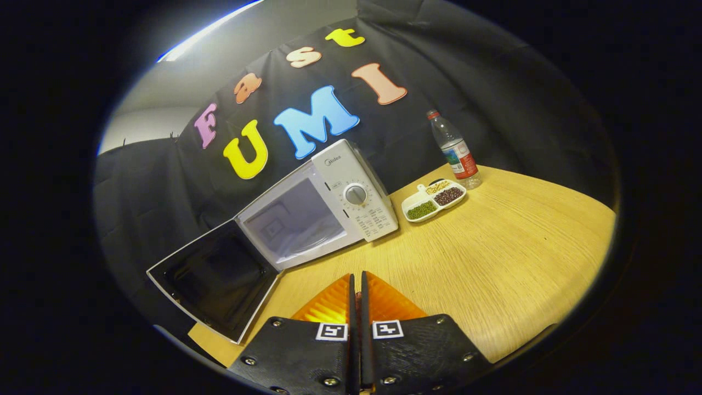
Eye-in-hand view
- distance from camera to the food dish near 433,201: 15 in
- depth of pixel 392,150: 29 in
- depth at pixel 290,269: 19 in
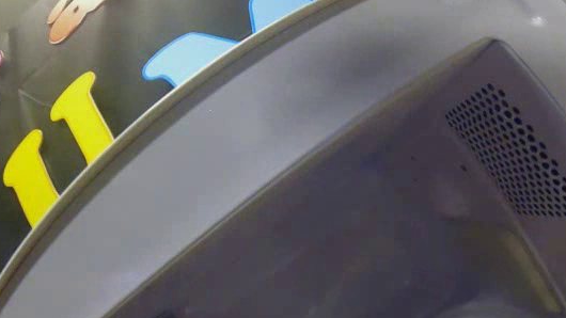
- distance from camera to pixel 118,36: 25 in
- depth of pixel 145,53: 24 in
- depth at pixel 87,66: 25 in
